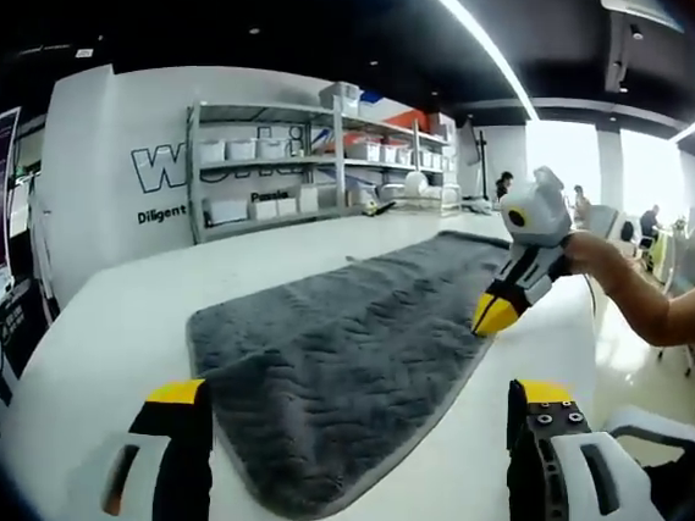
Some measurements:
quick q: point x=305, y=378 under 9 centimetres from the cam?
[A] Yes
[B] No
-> [B] No
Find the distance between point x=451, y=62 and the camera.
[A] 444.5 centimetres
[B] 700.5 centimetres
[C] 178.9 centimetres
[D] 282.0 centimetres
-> [D] 282.0 centimetres
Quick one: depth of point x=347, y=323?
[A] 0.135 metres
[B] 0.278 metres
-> [B] 0.278 metres
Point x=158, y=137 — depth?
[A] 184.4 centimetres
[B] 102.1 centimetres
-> [A] 184.4 centimetres
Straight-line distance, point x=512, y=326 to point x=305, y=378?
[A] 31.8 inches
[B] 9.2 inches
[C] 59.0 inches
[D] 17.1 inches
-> [B] 9.2 inches
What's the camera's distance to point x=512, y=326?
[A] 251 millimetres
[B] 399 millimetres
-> [A] 251 millimetres
